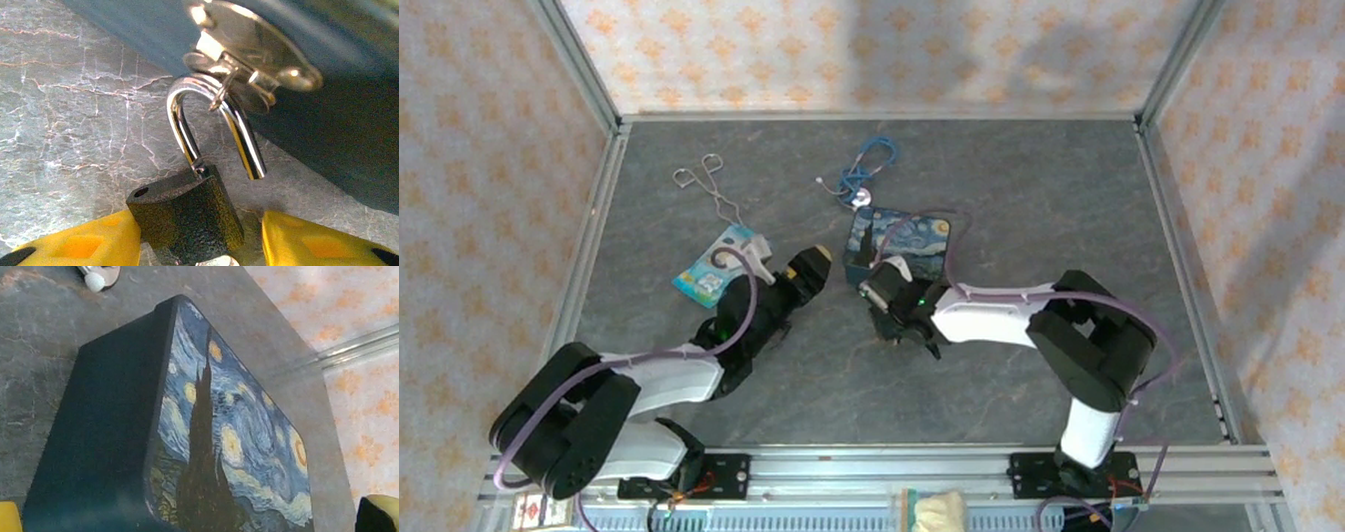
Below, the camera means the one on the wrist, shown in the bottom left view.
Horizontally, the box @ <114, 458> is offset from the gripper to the left.
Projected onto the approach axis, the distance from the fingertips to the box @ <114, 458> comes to 7.3 centimetres.
